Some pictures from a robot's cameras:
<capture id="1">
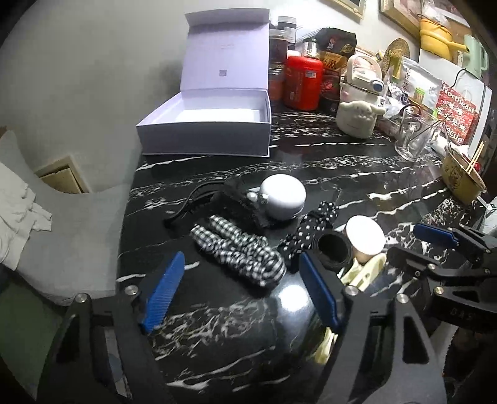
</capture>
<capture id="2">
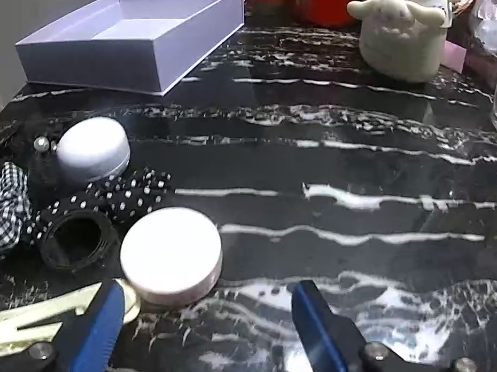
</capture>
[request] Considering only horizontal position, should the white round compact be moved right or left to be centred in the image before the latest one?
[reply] Left.
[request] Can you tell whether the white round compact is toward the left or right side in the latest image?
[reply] Left.
